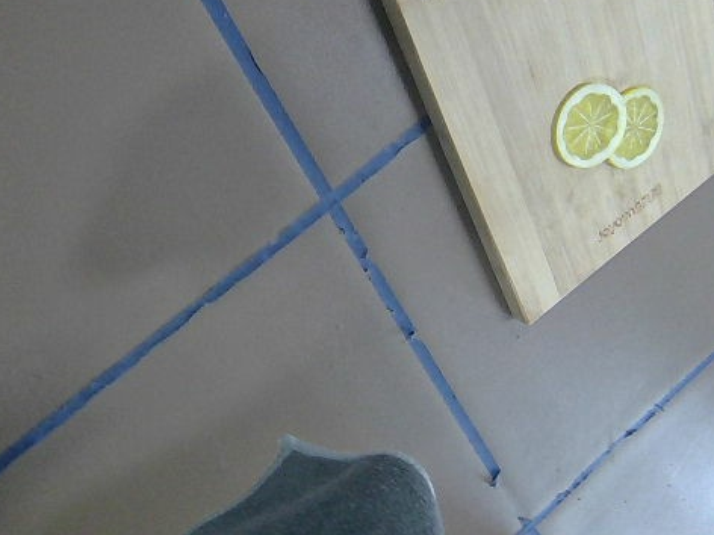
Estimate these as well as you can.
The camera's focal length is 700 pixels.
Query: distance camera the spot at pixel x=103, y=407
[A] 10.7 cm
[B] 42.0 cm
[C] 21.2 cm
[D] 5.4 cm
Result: [B]
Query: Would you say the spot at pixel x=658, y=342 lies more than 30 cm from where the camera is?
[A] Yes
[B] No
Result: [A]
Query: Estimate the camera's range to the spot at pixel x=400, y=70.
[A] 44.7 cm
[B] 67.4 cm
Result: [A]
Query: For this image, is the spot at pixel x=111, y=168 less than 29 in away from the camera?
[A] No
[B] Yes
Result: [B]
